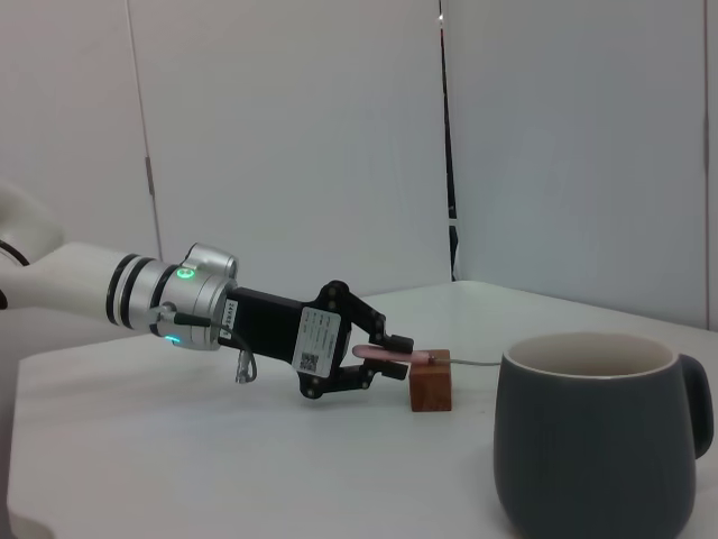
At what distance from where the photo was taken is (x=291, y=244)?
0.88 meters

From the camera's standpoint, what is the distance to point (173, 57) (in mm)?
796

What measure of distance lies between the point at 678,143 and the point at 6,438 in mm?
769

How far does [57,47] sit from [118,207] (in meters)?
0.18

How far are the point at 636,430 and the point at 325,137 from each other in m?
0.66

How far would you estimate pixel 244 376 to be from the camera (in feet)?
1.88

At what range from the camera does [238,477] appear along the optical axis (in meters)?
0.42

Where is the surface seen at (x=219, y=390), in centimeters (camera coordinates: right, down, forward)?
(-12.6, 10.2, 58.4)

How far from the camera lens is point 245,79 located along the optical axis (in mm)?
830

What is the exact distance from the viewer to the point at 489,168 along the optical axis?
2.960 ft

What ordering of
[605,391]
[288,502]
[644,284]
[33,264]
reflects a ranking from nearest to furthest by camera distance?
1. [605,391]
2. [288,502]
3. [33,264]
4. [644,284]

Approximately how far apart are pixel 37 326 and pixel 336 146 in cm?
41.7

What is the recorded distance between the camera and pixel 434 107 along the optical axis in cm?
93.5

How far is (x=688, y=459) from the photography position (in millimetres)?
309

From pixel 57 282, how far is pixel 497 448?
366 mm

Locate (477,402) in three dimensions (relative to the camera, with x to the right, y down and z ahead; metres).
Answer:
(0.083, 0.099, 0.513)

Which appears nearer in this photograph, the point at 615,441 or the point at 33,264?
the point at 615,441

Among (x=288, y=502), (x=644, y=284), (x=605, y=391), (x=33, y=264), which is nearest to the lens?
(x=605, y=391)

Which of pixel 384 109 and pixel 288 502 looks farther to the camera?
pixel 384 109

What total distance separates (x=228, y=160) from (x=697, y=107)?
20.32 inches

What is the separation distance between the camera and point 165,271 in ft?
1.75

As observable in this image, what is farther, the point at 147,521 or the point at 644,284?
the point at 644,284

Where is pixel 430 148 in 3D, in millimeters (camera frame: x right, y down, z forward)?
(88, -169, 942)
